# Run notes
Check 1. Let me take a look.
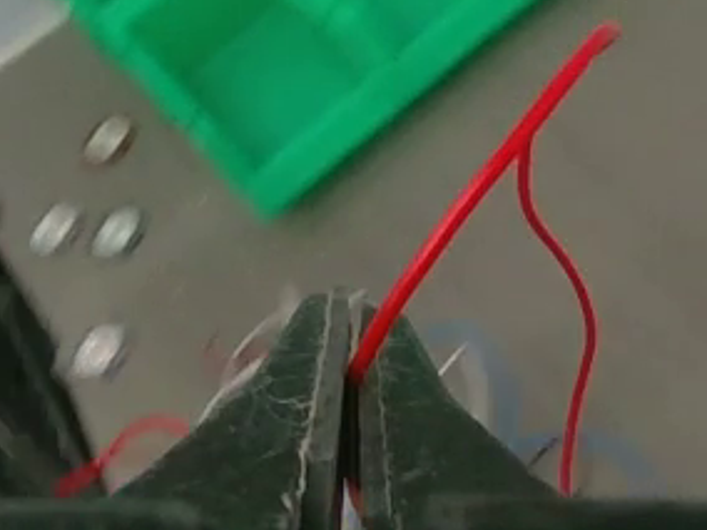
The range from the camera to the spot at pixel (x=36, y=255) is 75.4 cm.
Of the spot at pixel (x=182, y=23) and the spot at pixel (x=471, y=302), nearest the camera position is the spot at pixel (x=471, y=302).
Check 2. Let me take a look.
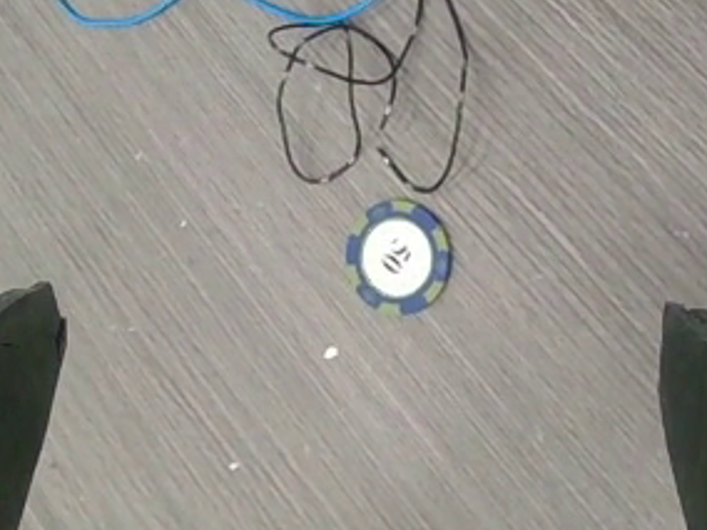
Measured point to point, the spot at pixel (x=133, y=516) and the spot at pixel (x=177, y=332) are 7.9 cm apart.
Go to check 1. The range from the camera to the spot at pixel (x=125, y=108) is 79.8 cm.
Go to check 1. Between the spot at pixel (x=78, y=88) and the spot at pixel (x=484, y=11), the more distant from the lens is the spot at pixel (x=78, y=88).
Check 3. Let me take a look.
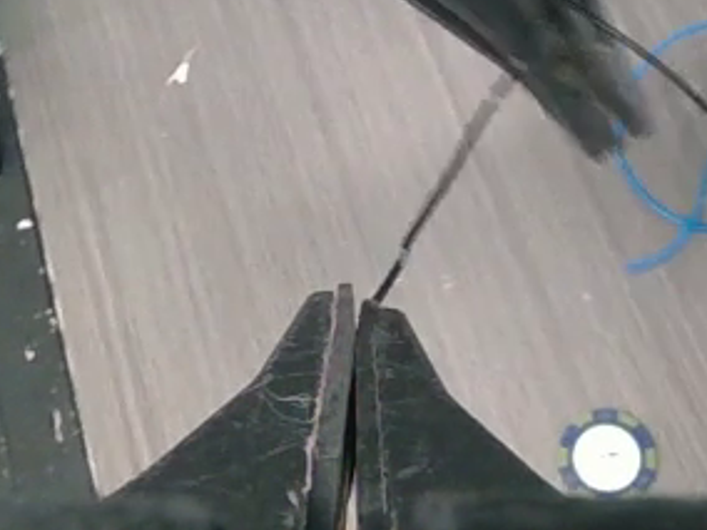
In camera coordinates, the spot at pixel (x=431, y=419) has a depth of 10.1 cm.
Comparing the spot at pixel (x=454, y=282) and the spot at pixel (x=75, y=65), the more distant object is the spot at pixel (x=75, y=65).
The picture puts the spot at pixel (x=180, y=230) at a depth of 54.4 cm.
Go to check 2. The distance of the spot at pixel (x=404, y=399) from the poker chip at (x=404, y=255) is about 5.1 cm.
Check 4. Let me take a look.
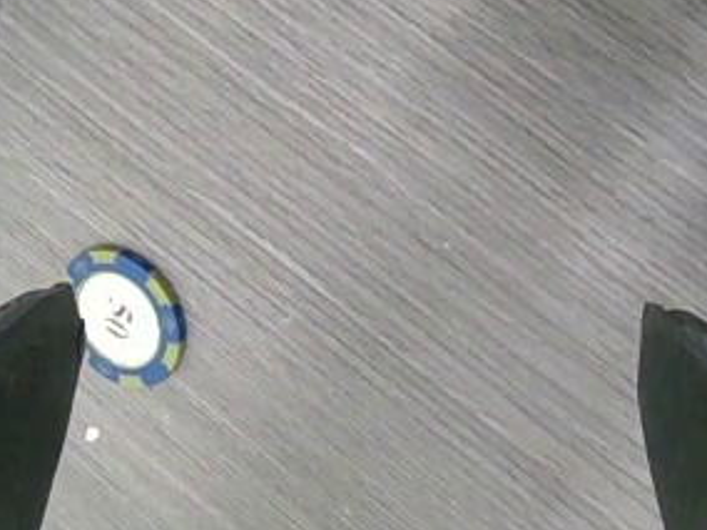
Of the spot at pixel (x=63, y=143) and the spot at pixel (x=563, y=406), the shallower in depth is the spot at pixel (x=563, y=406).
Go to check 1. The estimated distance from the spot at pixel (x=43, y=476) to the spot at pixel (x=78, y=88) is 55.0 cm.
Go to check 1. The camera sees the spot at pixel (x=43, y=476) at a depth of 32.4 cm.
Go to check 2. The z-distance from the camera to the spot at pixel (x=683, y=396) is 14.1 cm.
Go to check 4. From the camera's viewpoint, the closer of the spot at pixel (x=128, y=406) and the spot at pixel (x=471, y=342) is the spot at pixel (x=471, y=342).
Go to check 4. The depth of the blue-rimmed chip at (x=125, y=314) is 28.7 cm.
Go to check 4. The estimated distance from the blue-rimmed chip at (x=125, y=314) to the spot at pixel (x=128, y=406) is 3.1 cm.
